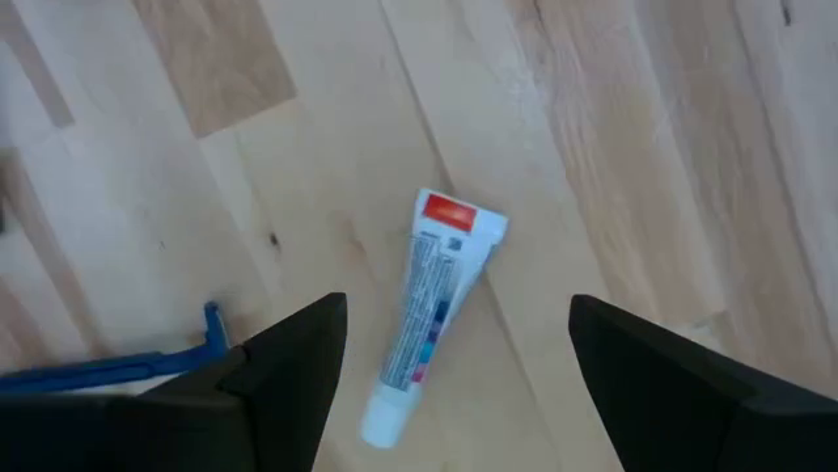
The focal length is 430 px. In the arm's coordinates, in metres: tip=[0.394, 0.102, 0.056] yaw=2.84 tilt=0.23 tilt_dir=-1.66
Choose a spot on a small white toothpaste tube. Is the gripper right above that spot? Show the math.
Small white toothpaste tube: at (458, 230)
Going straight down, the gripper lands at: (455, 268)
Offset right in the image ≈ 0.002 m
Offset up in the image ≈ 0.014 m
Image right, in the arm's axes = (cos(yaw), sin(yaw)) = (cos(2.84), sin(2.84)) = (-0.955, 0.297)
Image up, in the arm's axes = (-sin(yaw), cos(yaw)) = (-0.297, -0.955)
Move = offset right × image right + offset up × image up = 0.002 × (-0.955, 0.297) + 0.014 × (-0.297, -0.955) = (-0.006, -0.013) m
Goal = tip + move = (0.394, 0.102) + (-0.006, -0.013) = (0.388, 0.089) m
Length of the move = √((-0.006)² + (-0.013)²) = 0.014 m
Lined up (within 0.02 m)? 0.014 < 0.02, so yes
